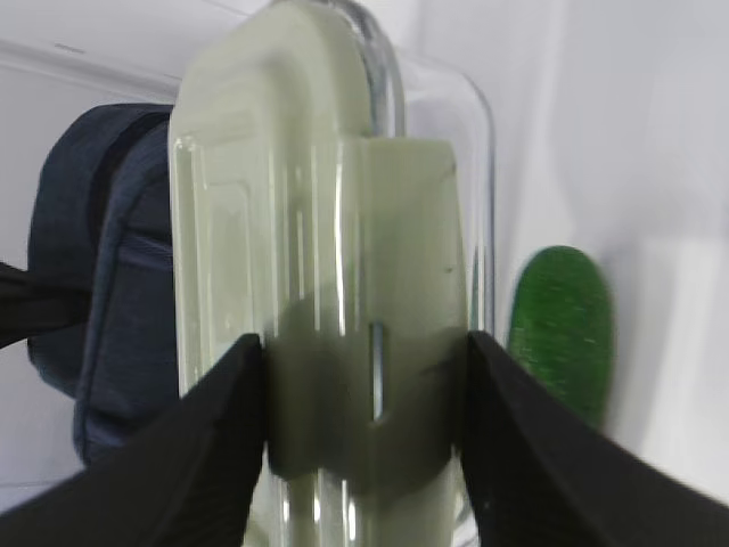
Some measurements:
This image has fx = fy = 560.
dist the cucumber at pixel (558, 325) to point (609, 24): 153mm
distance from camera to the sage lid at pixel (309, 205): 99mm
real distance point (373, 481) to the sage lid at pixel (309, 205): 49mm
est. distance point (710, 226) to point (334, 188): 186mm
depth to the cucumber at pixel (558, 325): 235mm
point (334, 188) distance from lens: 94mm
